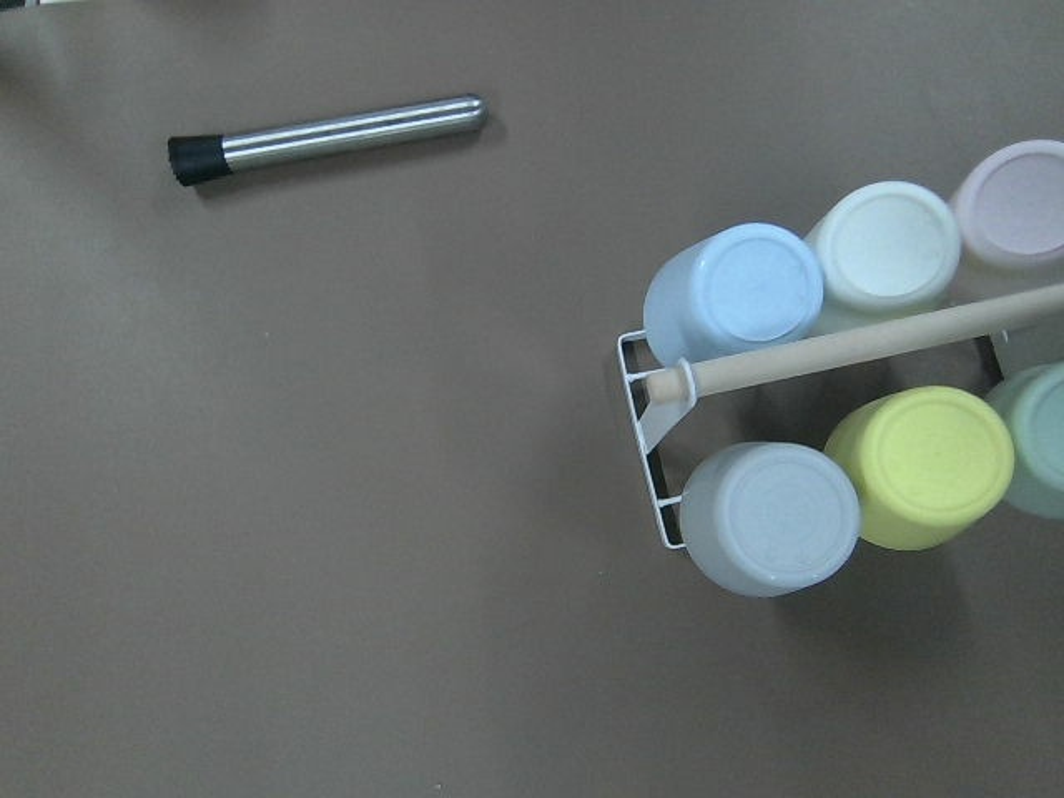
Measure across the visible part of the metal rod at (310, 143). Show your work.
Physical span ≈ 20.6 cm
Opposite edges: (170, 163), (486, 118)
Apparent span = √((486 − 170)² + (163 − 118)²) = 319 px
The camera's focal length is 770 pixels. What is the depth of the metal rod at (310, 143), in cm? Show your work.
Distance from the camera = focal length × physical span / apparent span = 770 × 20.6 / 319 = 49.7 cm
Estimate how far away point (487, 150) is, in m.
0.519
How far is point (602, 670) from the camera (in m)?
0.448
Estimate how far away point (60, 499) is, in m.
0.483
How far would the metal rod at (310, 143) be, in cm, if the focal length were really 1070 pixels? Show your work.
Distance from the camera = focal length × physical span / apparent span = 1070 × 20.6 / 319 = 69.1 cm
